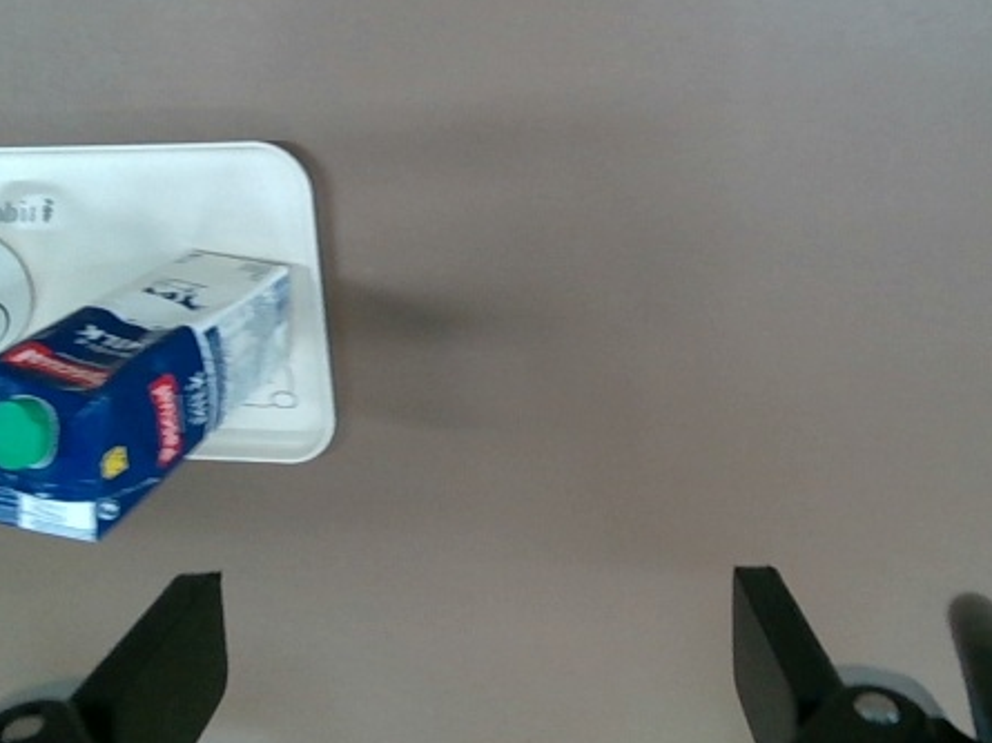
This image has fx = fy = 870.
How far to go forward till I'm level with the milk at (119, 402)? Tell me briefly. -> Something like 23 cm.
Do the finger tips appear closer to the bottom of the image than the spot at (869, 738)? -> No.
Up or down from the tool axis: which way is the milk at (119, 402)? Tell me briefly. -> Move the gripper down.
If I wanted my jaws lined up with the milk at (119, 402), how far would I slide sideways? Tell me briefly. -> Estimate: 18 cm to the left.
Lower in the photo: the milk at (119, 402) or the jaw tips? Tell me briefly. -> The jaw tips are lower in the photo.
